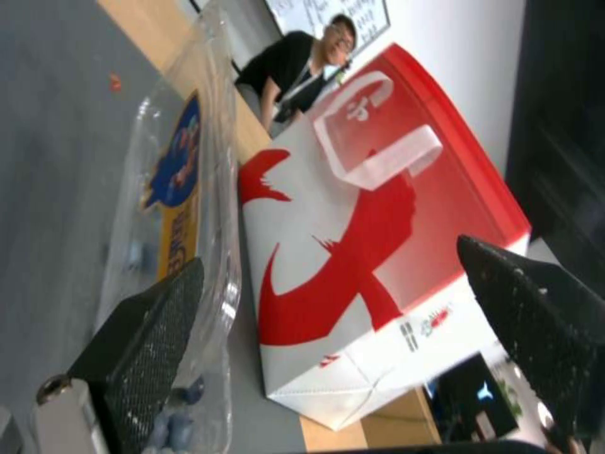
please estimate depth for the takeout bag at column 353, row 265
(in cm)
Around 32.6 cm.
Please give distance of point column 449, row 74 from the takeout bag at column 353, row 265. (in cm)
Around 349.8 cm.
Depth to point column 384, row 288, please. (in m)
Around 0.306 m.
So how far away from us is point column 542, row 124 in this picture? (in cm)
Around 363.5 cm.
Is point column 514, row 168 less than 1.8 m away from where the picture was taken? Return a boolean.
False
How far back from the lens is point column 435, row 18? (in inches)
Around 113.3 in.
